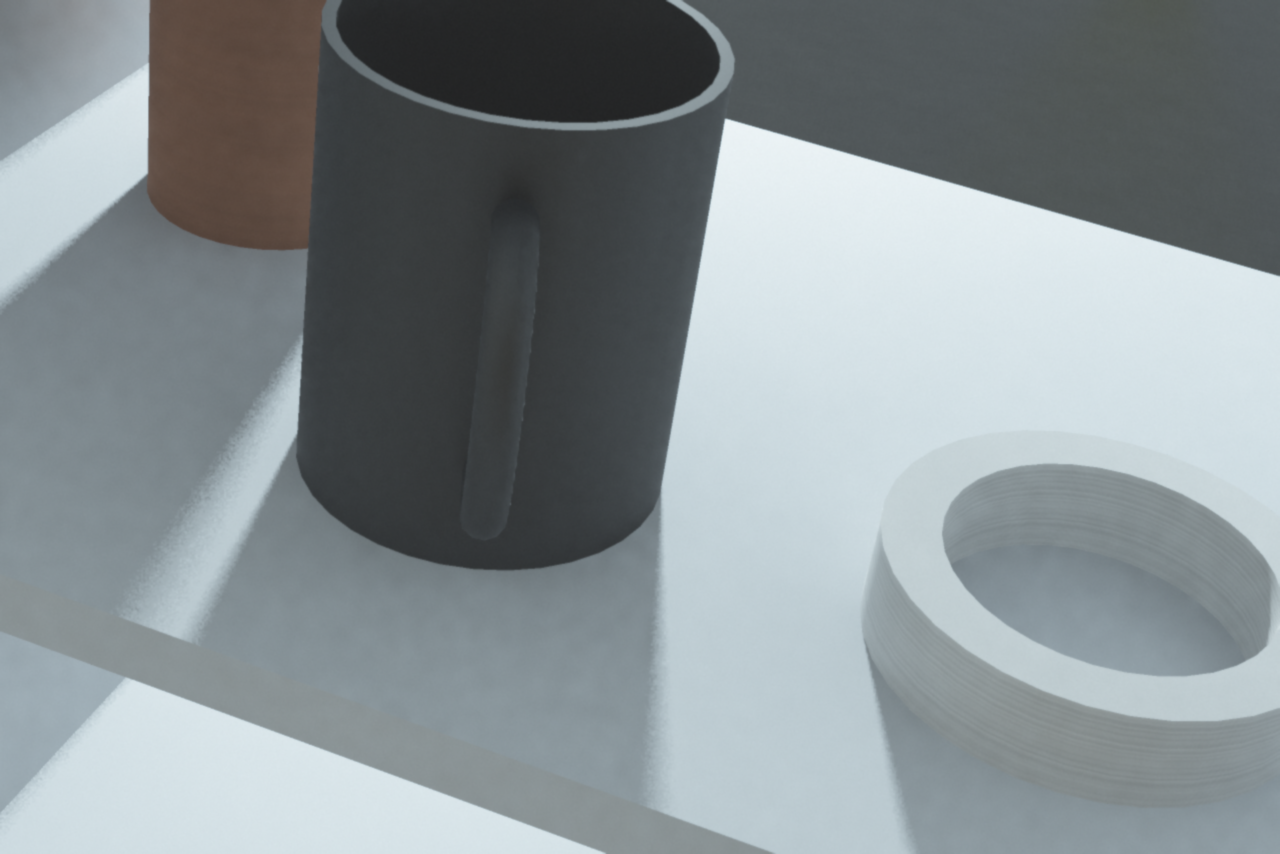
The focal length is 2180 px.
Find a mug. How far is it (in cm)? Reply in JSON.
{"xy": [514, 203], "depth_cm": 43.2}
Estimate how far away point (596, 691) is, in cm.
45.9
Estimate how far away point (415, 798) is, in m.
0.769
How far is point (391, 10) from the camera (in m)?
0.489
